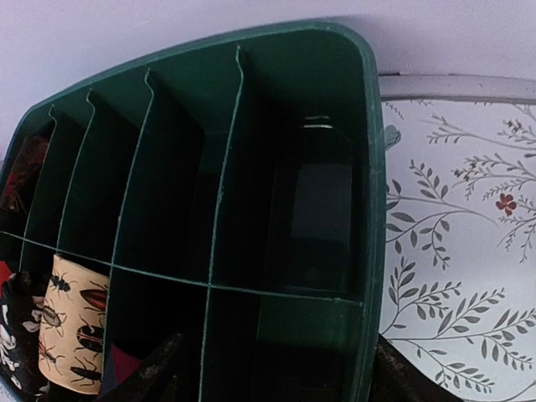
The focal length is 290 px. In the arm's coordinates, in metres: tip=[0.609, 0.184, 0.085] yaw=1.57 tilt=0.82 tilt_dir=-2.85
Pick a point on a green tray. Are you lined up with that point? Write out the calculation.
Green tray: at (190, 222)
Spot straight below the gripper: (307, 325)
Error right in the picture ~ -0.074 m
Error up in the picture ~ 0.067 m
Picture right, in the arm's axes = (cos(yaw), sin(yaw)) = (cos(1.57), sin(1.57)) = (0.001, 1.000)
Picture up, in the arm's axes = (-sin(yaw), cos(yaw)) = (-1.000, 0.001)
Move = error right * picture right + error up * picture up = -0.074 * (0.001, 1.000) + 0.067 * (-1.000, 0.001) = (-0.067, -0.074) m
New position = tip + move = (0.609, 0.184) + (-0.067, -0.074) = (0.542, 0.110) m
Length of the move = sqrt((-0.067)**2 + (-0.074)**2) = 0.100 m
Lined up (within 0.02 m)? 0.100 >= 0.02, so no
